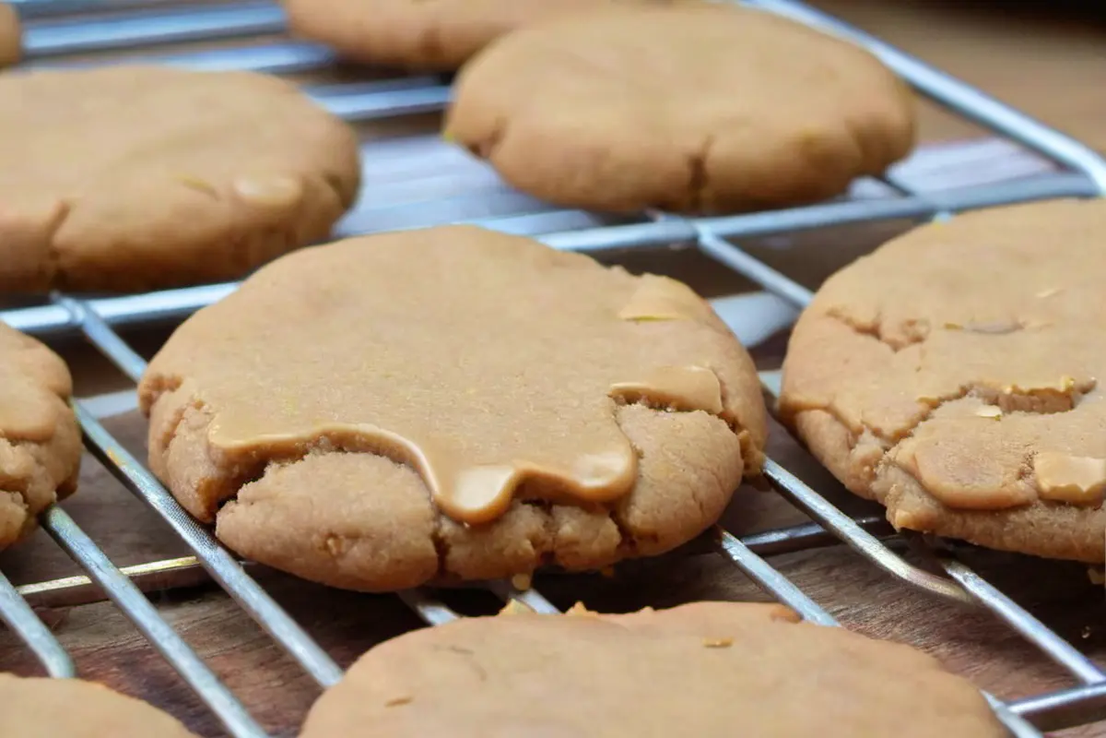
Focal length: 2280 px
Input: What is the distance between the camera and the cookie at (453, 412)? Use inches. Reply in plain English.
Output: 10.7 in or so.
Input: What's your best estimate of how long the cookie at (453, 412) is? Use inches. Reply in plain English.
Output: It's 2.9 in long.
